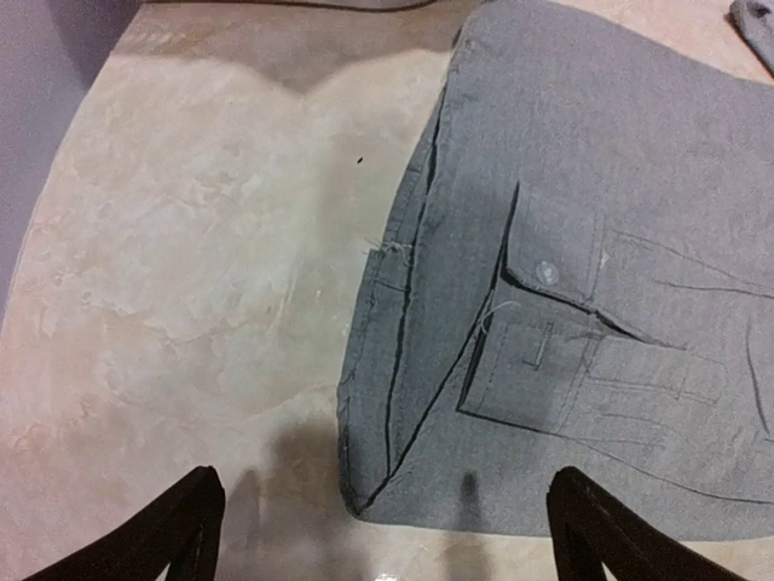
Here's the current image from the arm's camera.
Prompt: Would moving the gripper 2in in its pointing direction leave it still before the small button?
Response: yep

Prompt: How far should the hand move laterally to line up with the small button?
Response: Something like 3.1in to the right.

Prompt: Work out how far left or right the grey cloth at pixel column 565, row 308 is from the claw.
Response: Probably 3.4in to the right.

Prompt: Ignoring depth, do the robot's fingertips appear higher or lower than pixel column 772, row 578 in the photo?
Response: The robot's fingertips are higher in the photo.

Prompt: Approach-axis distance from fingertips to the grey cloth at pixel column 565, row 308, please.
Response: I'd say 4.0in.

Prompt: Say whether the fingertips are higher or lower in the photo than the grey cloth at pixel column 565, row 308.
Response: In the photo, the fingertips appear lower than the grey cloth at pixel column 565, row 308.

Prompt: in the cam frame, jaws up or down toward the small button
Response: Needs to go up.

